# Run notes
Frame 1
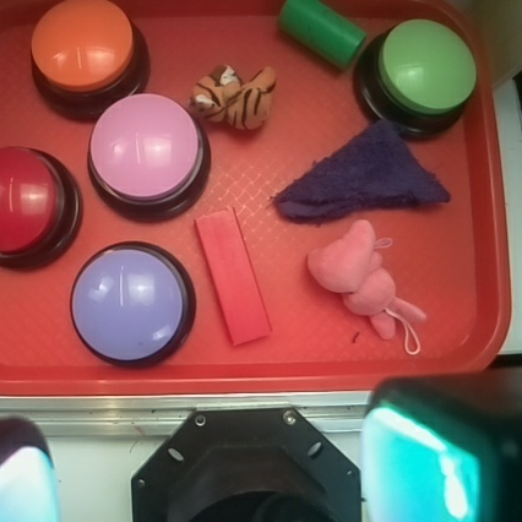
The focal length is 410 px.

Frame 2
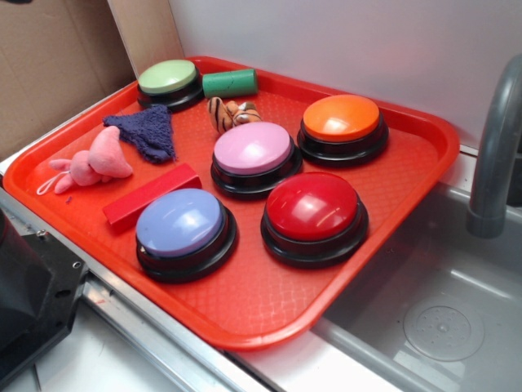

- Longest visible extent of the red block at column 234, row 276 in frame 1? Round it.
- about 9 cm
